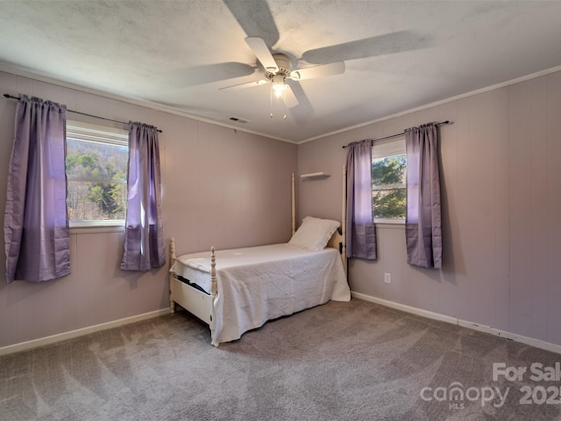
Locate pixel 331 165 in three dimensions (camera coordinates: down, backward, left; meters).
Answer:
(-0.69, -4.04, -0.78)

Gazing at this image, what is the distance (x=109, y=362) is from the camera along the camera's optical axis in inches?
83.0

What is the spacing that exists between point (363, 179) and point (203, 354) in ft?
8.87

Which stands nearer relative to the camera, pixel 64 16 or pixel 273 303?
pixel 64 16

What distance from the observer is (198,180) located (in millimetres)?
3404

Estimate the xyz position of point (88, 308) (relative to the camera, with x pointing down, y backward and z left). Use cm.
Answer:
(95, -259, 188)

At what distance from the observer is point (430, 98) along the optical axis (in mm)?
2849

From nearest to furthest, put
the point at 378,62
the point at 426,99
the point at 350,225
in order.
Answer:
the point at 378,62 → the point at 426,99 → the point at 350,225

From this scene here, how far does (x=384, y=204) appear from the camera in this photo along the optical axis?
346cm

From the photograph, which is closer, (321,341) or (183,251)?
(321,341)

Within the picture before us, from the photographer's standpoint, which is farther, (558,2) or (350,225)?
(350,225)

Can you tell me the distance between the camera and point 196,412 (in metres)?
1.59

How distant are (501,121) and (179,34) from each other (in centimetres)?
290

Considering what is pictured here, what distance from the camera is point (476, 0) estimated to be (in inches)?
60.1

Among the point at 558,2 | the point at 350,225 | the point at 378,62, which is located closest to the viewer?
the point at 558,2

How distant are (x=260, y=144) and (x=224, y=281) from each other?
2.36m

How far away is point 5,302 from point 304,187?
3.71m

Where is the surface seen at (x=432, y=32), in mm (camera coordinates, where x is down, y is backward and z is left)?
(-1199, -1796, -1020)

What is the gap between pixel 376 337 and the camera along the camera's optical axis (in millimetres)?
2536

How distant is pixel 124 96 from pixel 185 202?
130 centimetres

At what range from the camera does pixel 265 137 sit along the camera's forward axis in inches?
164

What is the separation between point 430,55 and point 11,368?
4003 millimetres

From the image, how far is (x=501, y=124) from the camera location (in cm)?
254
